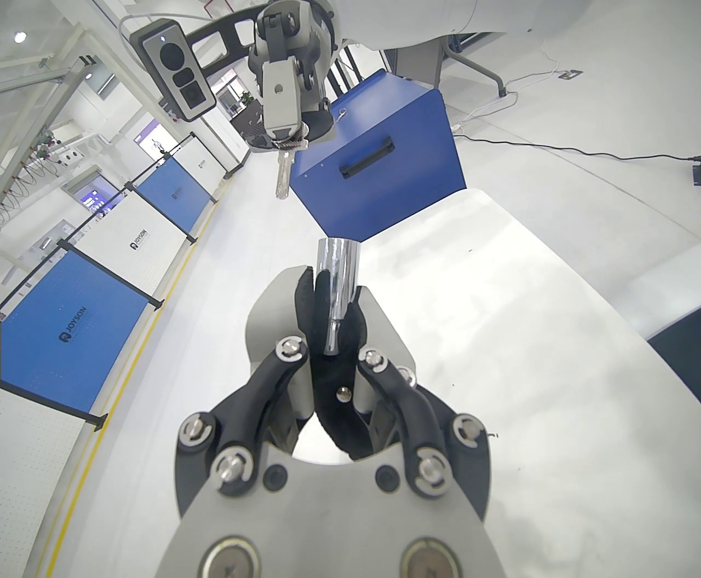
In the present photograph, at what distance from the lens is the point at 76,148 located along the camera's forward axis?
4.349 meters

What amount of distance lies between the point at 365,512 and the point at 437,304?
45.9cm

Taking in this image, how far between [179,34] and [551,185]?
1.646 metres

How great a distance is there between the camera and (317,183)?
68.1cm

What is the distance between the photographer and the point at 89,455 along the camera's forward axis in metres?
2.031

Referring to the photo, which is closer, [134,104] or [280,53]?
[280,53]

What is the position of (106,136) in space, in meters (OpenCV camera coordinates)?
(-4.328, -2.987, 4.616)

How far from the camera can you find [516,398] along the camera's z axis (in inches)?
12.76

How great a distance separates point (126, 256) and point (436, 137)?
381.3cm

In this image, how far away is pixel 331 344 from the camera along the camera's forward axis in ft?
0.351

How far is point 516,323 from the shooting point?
0.382m

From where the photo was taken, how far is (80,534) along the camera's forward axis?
150.0 cm

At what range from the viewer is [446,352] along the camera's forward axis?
0.412 meters

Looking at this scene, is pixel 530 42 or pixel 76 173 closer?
pixel 530 42

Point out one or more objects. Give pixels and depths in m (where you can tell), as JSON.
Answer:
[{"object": "key", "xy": [282, 174]}, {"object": "blue cabinet", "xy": [383, 154], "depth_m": 0.621}, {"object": "lock", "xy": [337, 284], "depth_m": 0.109}]

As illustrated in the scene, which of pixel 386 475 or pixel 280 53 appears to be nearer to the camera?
pixel 386 475

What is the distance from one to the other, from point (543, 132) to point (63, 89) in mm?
6828

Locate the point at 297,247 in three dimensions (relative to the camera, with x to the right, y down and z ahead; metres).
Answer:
(-0.326, -0.398, 2.235)
